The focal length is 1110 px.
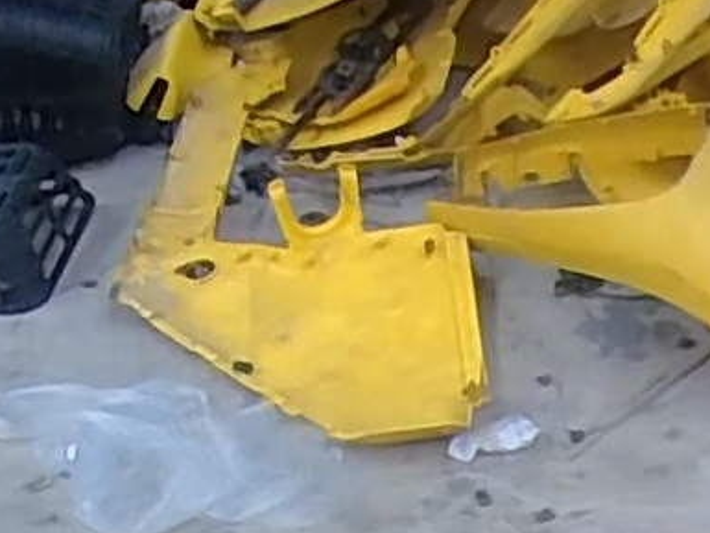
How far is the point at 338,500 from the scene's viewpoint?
103.8 cm

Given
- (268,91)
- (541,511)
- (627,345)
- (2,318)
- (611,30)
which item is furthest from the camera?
(268,91)

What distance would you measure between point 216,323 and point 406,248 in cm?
23.9

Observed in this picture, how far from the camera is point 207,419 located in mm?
1144

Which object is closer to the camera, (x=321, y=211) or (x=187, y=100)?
(x=321, y=211)

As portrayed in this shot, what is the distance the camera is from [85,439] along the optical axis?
3.743 ft

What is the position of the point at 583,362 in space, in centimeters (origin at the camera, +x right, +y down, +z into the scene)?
(24.1, 10.1, 117.0)

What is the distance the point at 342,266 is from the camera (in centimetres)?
132.3

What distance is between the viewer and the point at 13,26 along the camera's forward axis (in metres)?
1.519

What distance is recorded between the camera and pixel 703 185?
1.086 meters

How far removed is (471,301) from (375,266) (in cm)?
14.4

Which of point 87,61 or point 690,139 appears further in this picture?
point 87,61

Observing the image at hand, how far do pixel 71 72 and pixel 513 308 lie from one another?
2.433 ft

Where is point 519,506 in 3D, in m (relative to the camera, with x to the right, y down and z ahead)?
(0.150, 0.219, 1.016)

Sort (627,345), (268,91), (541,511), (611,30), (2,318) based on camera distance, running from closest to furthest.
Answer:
(541,511)
(627,345)
(2,318)
(611,30)
(268,91)

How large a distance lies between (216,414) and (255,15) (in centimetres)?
77.9

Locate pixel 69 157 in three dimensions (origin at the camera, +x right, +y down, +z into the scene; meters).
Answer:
(-0.431, -0.164, 1.664)

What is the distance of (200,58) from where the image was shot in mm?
1680

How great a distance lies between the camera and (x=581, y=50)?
61.44 inches

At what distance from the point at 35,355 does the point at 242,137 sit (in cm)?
49.0

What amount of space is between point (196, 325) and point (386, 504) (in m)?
0.352

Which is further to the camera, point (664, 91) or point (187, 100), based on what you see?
point (187, 100)

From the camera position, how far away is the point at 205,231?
1.409m
